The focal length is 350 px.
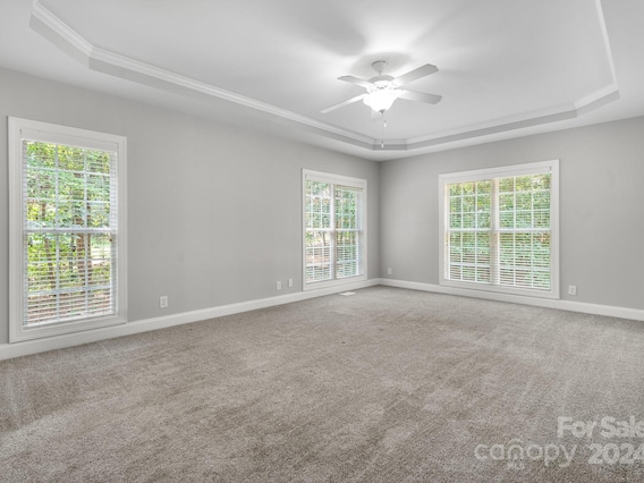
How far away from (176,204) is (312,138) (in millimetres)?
2363

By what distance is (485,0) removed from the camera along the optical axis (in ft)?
8.09

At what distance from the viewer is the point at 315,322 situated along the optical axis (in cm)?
435

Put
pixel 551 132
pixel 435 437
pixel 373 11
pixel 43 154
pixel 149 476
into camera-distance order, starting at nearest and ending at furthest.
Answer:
pixel 149 476 < pixel 435 437 < pixel 373 11 < pixel 43 154 < pixel 551 132

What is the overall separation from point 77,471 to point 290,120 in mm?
4343

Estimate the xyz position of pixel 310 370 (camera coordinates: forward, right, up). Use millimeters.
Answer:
(2887, -102, -1060)

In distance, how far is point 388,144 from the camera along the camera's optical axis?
6.37 meters

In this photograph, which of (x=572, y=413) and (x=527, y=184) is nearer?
(x=572, y=413)

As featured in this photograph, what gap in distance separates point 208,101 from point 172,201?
4.03ft

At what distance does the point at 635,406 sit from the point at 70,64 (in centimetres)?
498

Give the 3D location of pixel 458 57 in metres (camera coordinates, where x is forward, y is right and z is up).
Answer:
(3.27, 1.25, 1.70)

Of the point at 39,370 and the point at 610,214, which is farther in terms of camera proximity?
the point at 610,214

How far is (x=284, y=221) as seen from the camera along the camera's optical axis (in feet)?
18.0

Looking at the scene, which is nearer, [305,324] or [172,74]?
[172,74]

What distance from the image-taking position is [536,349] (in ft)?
11.3

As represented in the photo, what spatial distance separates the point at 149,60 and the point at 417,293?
5.29m

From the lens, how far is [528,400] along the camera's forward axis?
2399 mm

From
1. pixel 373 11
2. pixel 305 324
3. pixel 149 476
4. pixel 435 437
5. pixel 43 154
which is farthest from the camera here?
pixel 305 324

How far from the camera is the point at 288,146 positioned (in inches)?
218

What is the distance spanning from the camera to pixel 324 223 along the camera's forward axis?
626 centimetres

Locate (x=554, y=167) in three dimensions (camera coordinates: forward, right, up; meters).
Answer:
(5.16, 3.35, 1.07)

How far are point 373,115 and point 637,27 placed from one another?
2354mm

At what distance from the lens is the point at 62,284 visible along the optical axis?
131 inches
